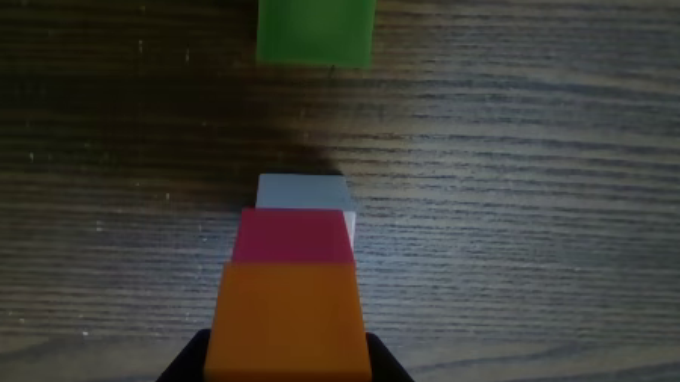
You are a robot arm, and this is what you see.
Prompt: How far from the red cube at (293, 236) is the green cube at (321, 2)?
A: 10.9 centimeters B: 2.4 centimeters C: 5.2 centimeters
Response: C: 5.2 centimeters

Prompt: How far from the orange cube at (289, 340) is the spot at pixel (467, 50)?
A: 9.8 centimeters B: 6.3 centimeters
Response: A: 9.8 centimeters

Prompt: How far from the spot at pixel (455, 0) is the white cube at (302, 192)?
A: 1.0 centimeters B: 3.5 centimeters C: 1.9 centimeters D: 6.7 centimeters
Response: D: 6.7 centimeters

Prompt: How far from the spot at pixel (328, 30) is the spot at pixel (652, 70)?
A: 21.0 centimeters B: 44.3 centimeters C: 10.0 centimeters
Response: C: 10.0 centimeters

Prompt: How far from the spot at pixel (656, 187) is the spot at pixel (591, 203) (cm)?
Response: 2.0 centimeters

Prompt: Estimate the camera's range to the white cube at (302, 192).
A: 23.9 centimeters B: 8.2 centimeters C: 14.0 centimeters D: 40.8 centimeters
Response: C: 14.0 centimeters

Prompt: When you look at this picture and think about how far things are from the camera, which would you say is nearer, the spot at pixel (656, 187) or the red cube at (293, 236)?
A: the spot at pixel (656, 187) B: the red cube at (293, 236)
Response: B: the red cube at (293, 236)

